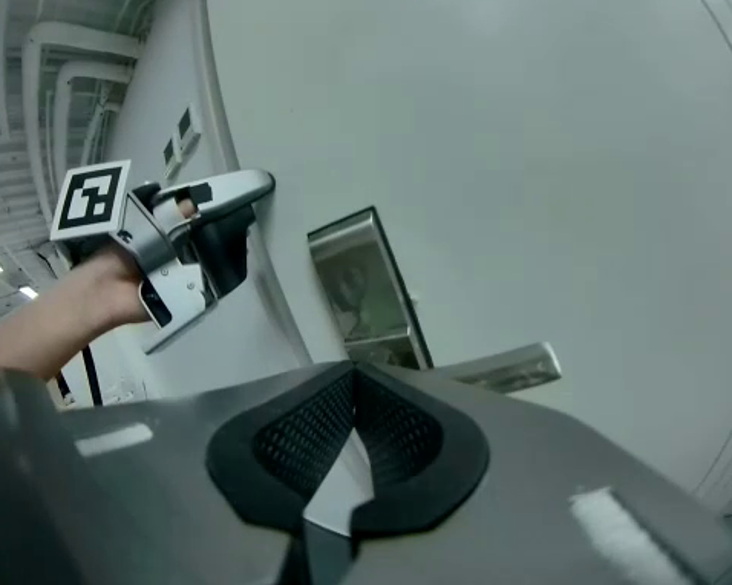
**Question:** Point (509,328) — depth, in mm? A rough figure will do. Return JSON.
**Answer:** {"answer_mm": 162}

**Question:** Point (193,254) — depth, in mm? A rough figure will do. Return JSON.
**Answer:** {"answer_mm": 174}

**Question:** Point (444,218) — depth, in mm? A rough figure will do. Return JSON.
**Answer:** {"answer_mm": 155}

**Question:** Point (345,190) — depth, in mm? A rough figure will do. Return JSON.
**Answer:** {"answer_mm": 176}

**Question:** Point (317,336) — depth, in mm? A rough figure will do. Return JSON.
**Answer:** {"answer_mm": 234}

